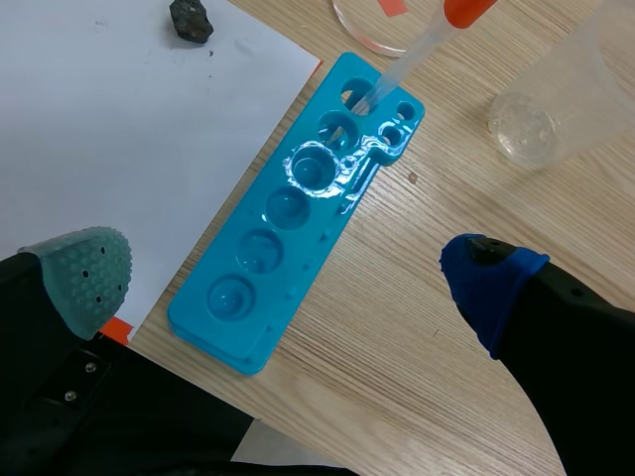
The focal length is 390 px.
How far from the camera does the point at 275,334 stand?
0.648ft

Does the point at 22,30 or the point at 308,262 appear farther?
the point at 22,30

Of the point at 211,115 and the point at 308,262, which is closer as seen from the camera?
the point at 308,262

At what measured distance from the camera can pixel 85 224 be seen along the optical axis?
0.21m

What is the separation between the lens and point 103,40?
0.23m

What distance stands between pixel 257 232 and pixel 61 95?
0.15 meters

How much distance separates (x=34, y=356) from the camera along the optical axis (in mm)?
80

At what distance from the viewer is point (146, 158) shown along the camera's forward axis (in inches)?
8.76

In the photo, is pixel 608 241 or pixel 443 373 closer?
pixel 443 373

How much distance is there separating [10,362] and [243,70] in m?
0.21

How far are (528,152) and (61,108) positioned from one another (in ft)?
0.96

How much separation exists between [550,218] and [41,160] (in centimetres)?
33.0

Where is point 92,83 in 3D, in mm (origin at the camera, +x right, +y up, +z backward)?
(-134, 88, -222)

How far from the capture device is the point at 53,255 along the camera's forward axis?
8.3 cm

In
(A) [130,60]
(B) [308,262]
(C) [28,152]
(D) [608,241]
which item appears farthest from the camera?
(D) [608,241]

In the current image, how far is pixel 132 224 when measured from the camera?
8.45 inches

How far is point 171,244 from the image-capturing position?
21.8 cm

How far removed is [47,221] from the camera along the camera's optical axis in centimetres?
20.5

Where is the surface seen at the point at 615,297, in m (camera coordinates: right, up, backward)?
(0.217, -0.046, -0.285)

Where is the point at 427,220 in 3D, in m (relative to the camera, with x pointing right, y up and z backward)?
(0.069, 0.010, -0.258)

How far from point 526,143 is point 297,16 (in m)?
0.18

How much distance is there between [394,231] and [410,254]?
1.8 cm

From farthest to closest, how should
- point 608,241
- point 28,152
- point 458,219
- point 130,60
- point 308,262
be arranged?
point 608,241 > point 458,219 > point 130,60 > point 28,152 > point 308,262
